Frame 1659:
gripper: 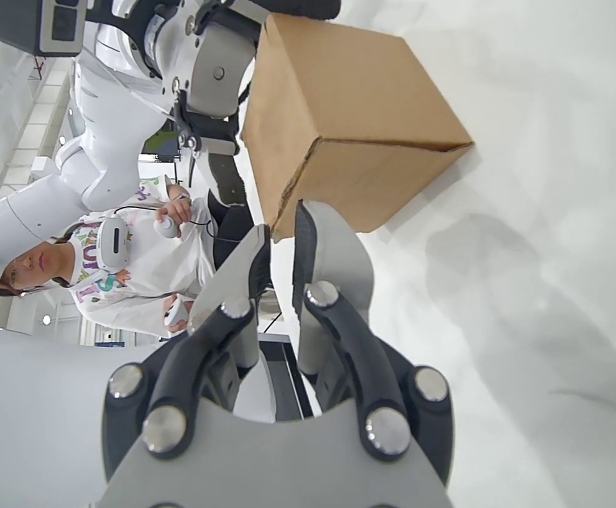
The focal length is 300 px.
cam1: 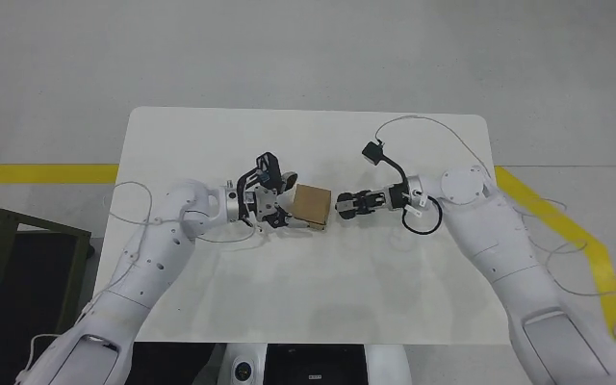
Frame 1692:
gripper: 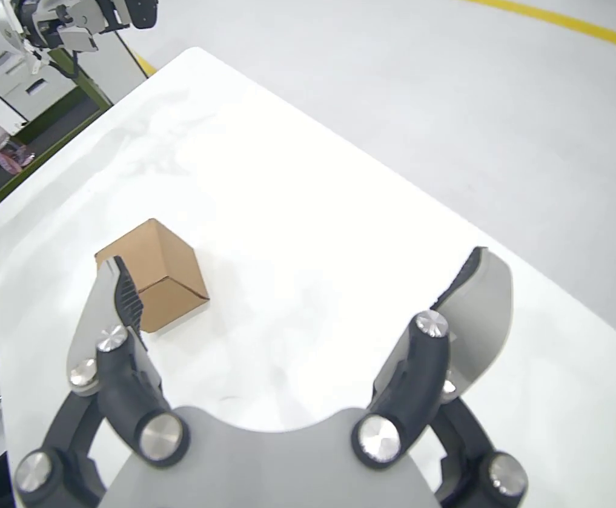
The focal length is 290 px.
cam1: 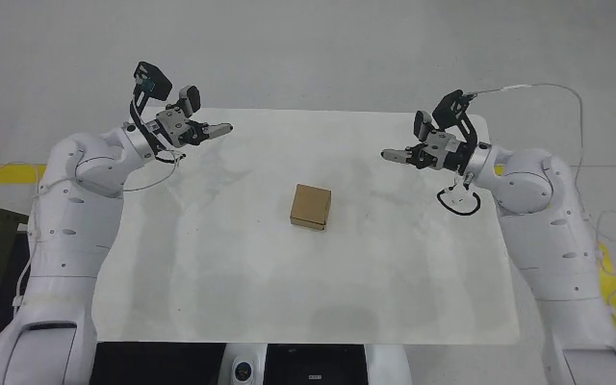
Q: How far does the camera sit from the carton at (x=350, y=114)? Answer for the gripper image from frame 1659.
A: 113mm
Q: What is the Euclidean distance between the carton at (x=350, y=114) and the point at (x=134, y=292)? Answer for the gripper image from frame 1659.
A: 900mm
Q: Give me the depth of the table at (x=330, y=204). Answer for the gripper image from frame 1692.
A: 351mm
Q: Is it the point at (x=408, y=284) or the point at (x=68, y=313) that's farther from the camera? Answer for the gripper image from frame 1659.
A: the point at (x=68, y=313)
